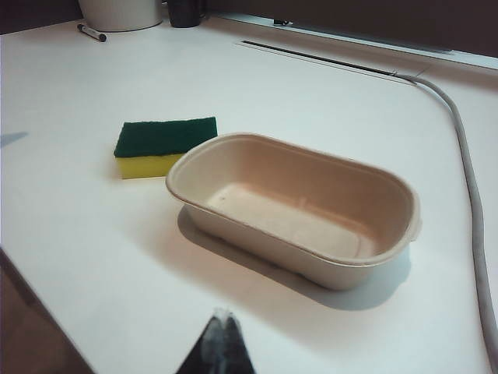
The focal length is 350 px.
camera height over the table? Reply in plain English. The camera is at 20.6 centimetres.
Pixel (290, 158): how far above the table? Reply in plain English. Its height is 3.7 centimetres.
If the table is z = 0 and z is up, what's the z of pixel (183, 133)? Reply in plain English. It's 2.6 centimetres up.
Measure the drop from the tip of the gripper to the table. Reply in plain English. The tips are 11.9 centimetres up.
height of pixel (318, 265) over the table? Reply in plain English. Its height is 3.0 centimetres.
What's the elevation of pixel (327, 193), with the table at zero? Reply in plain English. It's 1.7 centimetres up.
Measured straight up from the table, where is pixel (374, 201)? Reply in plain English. Its height is 2.4 centimetres.
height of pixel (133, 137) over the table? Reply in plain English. It's 2.6 centimetres up.
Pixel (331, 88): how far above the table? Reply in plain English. Its height is 0.0 centimetres.
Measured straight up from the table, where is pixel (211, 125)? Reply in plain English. It's 2.6 centimetres up.
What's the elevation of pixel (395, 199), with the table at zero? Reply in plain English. Its height is 3.8 centimetres.
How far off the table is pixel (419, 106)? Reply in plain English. Its height is 0.0 centimetres.
